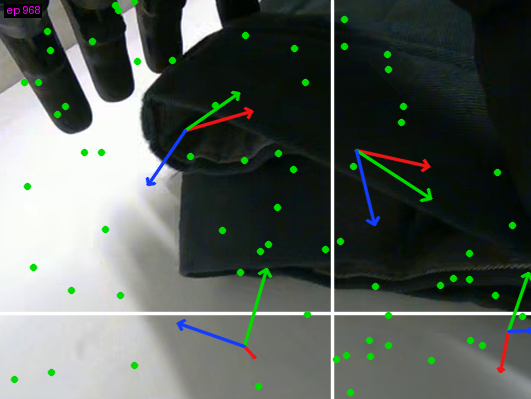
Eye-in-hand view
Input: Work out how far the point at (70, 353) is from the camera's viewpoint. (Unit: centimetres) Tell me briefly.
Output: About 17.3 centimetres from the camera.
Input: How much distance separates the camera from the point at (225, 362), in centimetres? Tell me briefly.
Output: Close to 14.4 centimetres.
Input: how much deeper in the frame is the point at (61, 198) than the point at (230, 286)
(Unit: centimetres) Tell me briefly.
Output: By about 10.9 centimetres.
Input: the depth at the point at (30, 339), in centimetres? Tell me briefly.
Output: It's 18.8 centimetres away.
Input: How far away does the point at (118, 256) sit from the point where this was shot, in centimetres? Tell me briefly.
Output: Looks like 20.9 centimetres.
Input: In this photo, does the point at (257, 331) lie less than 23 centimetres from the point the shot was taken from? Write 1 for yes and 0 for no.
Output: 1
